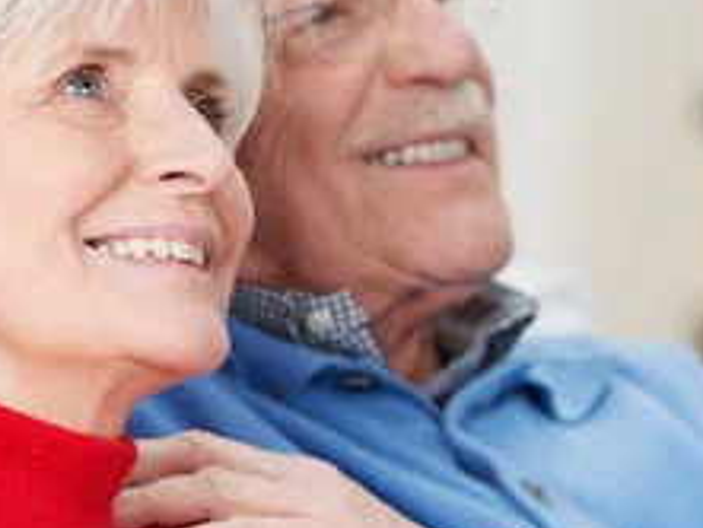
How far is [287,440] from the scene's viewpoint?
1.59 m

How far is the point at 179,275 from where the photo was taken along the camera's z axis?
4.05ft

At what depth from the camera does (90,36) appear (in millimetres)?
1216

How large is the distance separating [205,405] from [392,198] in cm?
26

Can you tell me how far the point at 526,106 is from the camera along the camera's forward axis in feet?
13.6

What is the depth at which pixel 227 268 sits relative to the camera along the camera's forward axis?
1.32 metres

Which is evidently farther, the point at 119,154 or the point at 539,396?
the point at 539,396

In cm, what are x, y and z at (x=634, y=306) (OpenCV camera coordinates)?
(47, 7, 394)

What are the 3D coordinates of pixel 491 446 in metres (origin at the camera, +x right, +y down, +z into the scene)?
(0.10, 0.13, 1.68)

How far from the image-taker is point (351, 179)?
67.9 inches

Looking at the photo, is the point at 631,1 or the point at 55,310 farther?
the point at 631,1

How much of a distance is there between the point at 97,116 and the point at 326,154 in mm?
513

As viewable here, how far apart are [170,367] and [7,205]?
12cm

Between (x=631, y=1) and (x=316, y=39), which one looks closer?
(x=316, y=39)

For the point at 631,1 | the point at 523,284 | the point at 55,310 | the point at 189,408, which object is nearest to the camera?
the point at 55,310

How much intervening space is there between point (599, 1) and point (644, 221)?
1.23ft

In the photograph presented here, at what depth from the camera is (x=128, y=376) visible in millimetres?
1224

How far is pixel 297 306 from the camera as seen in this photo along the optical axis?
5.49 ft

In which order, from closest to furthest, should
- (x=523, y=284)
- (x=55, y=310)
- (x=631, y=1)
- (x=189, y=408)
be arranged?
1. (x=55, y=310)
2. (x=189, y=408)
3. (x=523, y=284)
4. (x=631, y=1)

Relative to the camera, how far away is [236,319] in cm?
170

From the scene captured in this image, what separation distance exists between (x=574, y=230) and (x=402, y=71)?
89.8 inches

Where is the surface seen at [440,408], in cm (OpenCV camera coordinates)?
(6, 11, 171)

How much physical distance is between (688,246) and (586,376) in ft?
7.38
